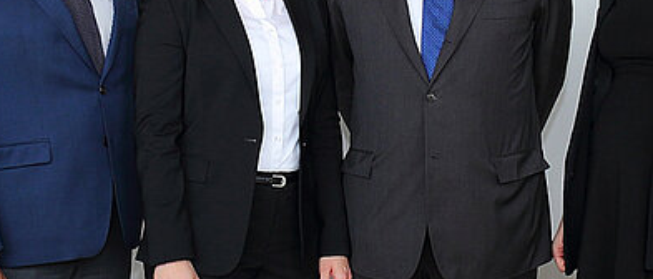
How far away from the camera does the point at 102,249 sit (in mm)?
2834

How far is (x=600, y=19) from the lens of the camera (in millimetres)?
2877

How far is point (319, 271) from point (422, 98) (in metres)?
0.49

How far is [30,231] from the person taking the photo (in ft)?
8.91

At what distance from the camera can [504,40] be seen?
9.19ft

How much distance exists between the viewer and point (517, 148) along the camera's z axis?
284 centimetres

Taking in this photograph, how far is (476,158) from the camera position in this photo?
2800 millimetres

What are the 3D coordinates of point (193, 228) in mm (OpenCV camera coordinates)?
(-301, 201, 2680)

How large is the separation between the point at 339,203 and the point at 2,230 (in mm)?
792

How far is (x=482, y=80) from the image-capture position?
9.15 feet

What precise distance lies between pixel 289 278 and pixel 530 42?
0.82 m

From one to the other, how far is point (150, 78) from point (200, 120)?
0.15 meters

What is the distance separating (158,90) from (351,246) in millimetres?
621

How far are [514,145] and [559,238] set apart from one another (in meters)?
0.37

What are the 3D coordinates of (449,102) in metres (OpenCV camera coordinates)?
(0.29, -0.09, 2.78)

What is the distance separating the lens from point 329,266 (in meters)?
2.86

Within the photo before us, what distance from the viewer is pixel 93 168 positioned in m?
2.76

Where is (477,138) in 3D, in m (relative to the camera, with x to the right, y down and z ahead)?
(0.36, 0.00, 2.80)
